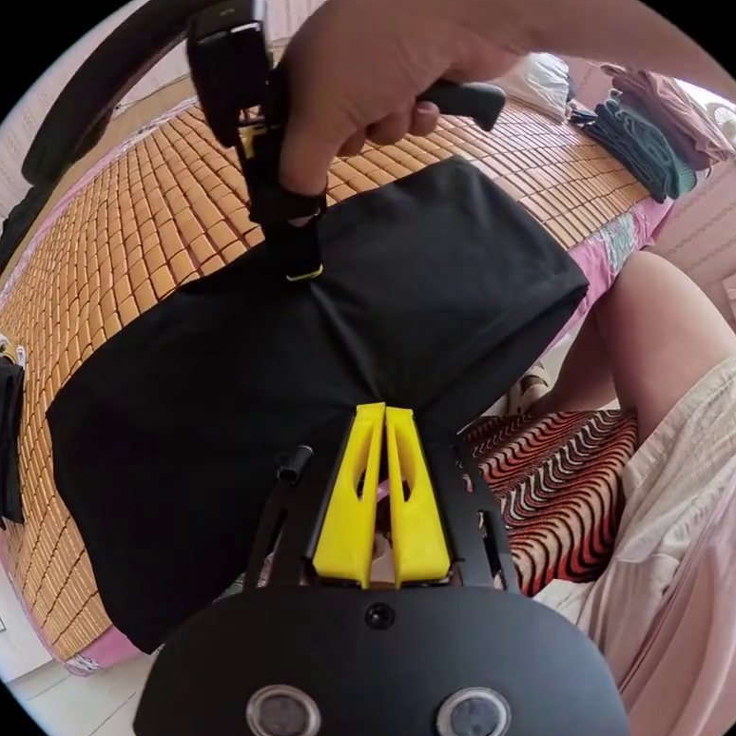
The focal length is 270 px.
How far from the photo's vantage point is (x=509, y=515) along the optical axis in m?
0.198

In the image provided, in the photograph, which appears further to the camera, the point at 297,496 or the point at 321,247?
the point at 321,247

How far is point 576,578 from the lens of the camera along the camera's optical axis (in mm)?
132

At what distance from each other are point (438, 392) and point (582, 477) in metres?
0.165

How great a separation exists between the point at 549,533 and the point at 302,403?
0.707 ft

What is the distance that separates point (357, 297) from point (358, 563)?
16.5 cm

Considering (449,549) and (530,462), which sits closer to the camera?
(449,549)

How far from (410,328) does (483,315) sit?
0.193ft

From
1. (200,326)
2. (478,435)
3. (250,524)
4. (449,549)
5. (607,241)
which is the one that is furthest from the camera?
(478,435)

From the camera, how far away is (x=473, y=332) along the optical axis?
18.5 centimetres

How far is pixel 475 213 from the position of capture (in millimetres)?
219

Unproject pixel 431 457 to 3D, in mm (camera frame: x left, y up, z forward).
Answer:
(-22, -31, 88)

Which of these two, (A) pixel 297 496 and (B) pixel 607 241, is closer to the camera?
(A) pixel 297 496

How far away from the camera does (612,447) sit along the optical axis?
0.582 ft

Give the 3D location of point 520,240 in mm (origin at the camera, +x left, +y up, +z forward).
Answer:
(-138, 125, 212)

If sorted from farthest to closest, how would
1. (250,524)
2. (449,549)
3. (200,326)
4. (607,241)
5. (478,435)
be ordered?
(478,435) > (607,241) > (200,326) > (250,524) > (449,549)

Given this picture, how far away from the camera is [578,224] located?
0.768ft

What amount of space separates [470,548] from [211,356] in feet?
0.625

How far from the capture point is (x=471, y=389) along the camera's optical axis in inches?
7.23

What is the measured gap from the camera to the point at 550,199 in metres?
0.243

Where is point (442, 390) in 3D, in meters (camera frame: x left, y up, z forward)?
(-0.051, -0.015, 0.178)

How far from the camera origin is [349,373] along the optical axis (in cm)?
17.3

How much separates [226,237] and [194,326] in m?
0.098
